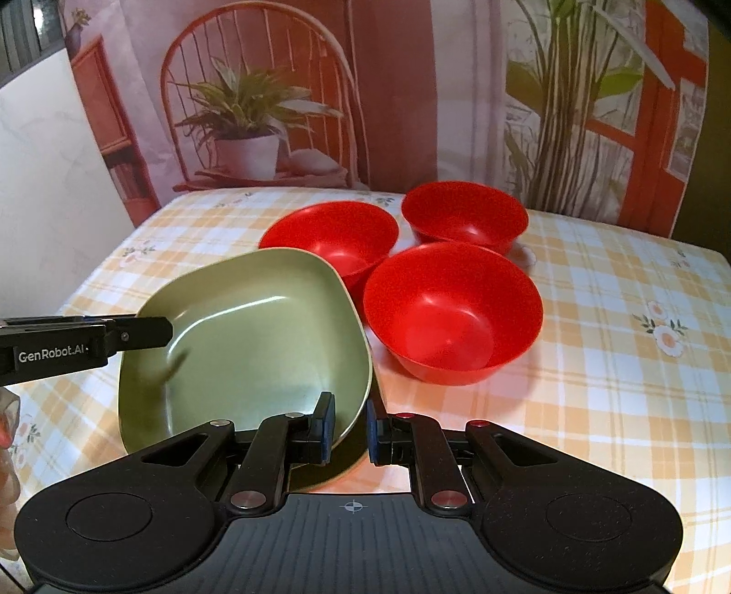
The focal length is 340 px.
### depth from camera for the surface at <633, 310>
about 0.243 meters

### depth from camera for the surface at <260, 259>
about 0.200 meters

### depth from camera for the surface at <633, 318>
about 0.237 meters

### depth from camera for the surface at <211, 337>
about 0.199 meters

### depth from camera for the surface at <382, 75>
about 0.386 meters

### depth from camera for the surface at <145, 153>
about 0.630 meters

